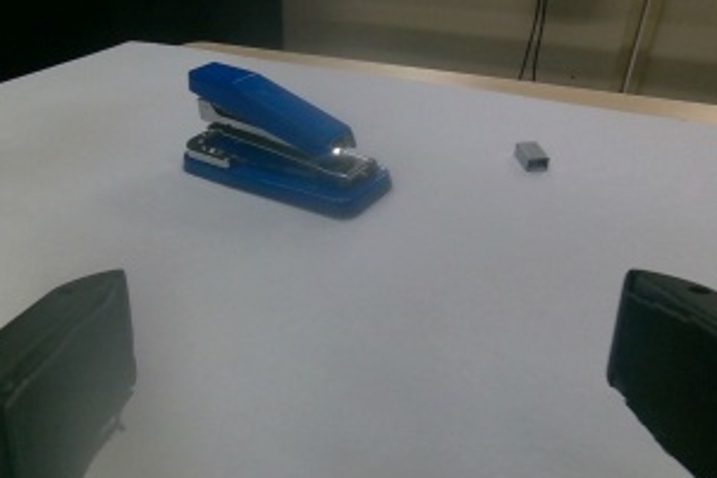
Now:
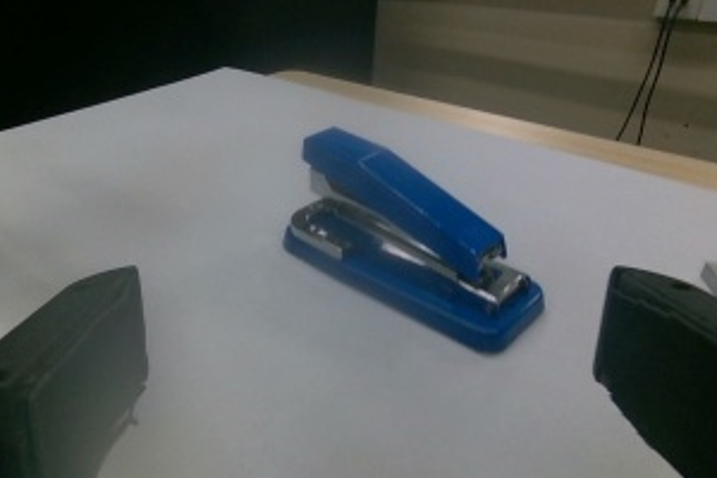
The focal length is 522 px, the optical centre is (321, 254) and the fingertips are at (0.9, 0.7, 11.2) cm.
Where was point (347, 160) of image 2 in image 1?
[223, 84]
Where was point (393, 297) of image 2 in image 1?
[270, 190]
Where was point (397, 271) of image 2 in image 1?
[272, 169]
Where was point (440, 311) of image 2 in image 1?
[305, 192]
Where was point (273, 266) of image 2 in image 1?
[174, 184]
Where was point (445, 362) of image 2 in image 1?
[310, 229]
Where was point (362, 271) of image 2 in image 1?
[244, 173]
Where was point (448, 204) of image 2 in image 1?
[306, 109]
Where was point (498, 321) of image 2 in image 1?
[350, 192]
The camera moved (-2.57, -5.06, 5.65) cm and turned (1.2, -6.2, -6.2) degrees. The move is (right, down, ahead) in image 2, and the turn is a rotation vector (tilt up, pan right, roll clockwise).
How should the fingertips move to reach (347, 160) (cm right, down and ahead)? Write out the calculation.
Same point in image 1: (223, 84)
Lens distortion: small
Without the rotation = (223, 84) rotated by (-1.2, 6.2, 6.2) degrees = (299, 92)
Parallax in y = 92 − 160 = -68 px
Pixels from centre = 92 − 254 = -162 px
Depth = (focal length × move down − pixels from centre × move ahead) ÷ parallax = (522 × (-5.06) − (-162) × 5.65) ÷ (-68) = (-2641.32 − (-915.3)) ÷ (-68) = -1726.02 ÷ (-68) = 25.4 cm
Right of the camera = (x − centre x) × depth ÷ focal length = (347 − 321) × 25.4 ÷ 522 = 1.3 cm
Down from the camera = (y − centre y) × depth ÷ focal length = (160 − 254) × 25.4 ÷ 522 = -4.6 cm
Offset = (right, down, depth) − fingertips = (1.3, -4.6, 25.4) − (0.9, 0.7, 11.2) = (0.4, -5.3, 14.2) cm
If I closed now, would that point be between the fingertips? no
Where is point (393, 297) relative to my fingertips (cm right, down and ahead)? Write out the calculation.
Same point in image 1: (270, 190)
Lens distortion: small
Without the rotation = (270, 190) rotated by (-1.2, 6.2, 6.2) degrees = (333, 199)
Parallax in y = 199 − 297 = -98 px
Pixels from centre = 199 − 254 = -55 px
Depth = (focal length × move down − pixels from centre × move ahead) ÷ parallax = (522 × (-5.06) − (-55) × 5.65) ÷ (-98) = (-2641.32 − (-310.75)) ÷ (-98) = -2330.57 ÷ (-98) = 23.8 cm
Right of the camera = (x − centre x) × depth ÷ focal length = (393 − 321) × 23.8 ÷ 522 = 3.3 cm
Down from the camera = (y − centre y) × depth ÷ focal length = (297 − 254) × 23.8 ÷ 522 = 2.0 cm
Offset = (right, down, depth) − fingertips = (3.3, 2.0, 23.8) − (0.9, 0.7, 11.2) = (2.4, 1.3, 12.6) cm
If I closed now, would that point be between the fingertips? no
